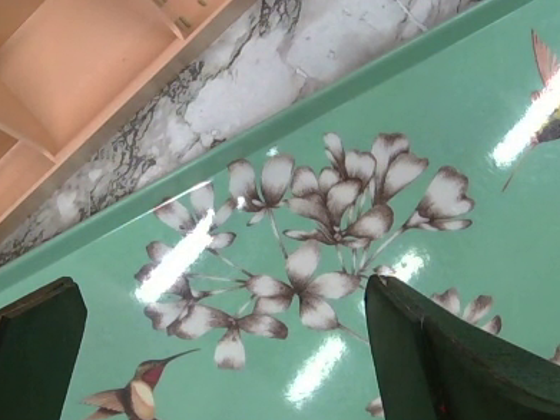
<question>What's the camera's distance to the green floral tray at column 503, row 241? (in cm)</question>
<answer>About 28.9 centimetres.</answer>
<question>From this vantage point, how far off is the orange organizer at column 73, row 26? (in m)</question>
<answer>0.254 metres, roughly.</answer>
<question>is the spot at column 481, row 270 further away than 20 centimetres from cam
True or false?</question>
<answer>true</answer>
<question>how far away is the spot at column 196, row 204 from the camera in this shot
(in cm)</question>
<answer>Estimated at 28.8 centimetres.</answer>
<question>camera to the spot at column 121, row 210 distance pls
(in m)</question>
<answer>It's roughly 0.282 metres from the lens.</answer>
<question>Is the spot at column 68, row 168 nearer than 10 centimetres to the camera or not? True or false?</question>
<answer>false</answer>
